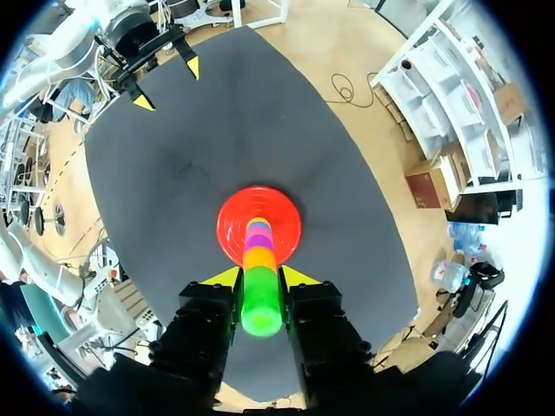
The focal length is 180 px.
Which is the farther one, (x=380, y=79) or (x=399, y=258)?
(x=380, y=79)

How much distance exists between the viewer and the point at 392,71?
99.0 cm

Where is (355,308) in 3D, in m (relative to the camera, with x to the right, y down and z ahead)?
(0.232, 0.276, 0.380)

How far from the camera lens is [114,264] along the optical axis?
0.696 meters

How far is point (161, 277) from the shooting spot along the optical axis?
1.219ft

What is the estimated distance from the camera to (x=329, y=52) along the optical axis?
1.162 m

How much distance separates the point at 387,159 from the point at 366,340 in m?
1.251

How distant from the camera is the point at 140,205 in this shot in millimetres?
371

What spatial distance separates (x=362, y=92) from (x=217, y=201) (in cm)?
149.3

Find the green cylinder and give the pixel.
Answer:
(262, 305)

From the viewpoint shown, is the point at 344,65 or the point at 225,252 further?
the point at 344,65

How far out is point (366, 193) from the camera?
38.1 centimetres

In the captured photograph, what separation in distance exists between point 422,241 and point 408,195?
0.470 metres

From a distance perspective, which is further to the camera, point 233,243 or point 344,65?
point 344,65

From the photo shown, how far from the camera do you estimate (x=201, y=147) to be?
1.228 ft

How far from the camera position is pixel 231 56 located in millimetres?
375

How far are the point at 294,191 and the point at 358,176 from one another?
0.157 m

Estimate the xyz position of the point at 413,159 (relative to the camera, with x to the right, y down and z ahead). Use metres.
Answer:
(1.243, -0.371, 1.164)
